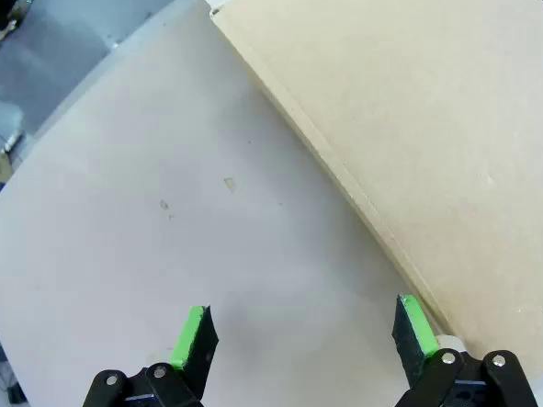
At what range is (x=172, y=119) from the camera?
0.28 m

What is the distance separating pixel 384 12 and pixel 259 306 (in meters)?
0.21

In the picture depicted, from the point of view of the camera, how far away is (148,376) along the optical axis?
0.295 feet

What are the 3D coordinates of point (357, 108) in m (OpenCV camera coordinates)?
(0.037, -0.041, 0.137)

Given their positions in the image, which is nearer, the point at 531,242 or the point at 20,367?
the point at 531,242

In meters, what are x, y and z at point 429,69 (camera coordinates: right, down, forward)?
(0.067, -0.058, 0.124)

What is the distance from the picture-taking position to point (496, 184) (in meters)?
0.12

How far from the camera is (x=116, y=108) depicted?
0.976 ft

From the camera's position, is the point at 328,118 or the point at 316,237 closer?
the point at 328,118

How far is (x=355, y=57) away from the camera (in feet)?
0.45

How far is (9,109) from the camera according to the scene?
59.36 inches

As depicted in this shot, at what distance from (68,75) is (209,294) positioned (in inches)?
67.92

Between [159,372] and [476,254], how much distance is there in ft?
0.42

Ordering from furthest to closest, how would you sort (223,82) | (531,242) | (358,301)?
1. (223,82)
2. (358,301)
3. (531,242)

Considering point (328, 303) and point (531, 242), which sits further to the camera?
point (328, 303)

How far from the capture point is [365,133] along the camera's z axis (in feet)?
0.45

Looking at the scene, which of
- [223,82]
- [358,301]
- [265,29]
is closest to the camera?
[265,29]

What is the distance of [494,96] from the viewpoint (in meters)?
0.11

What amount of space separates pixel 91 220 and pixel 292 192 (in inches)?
7.54

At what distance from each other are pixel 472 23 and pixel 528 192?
0.08 meters

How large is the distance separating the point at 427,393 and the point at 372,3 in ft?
0.52

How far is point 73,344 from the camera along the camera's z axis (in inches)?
10.76

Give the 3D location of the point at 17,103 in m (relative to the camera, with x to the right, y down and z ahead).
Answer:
(-1.491, -0.592, 1.497)
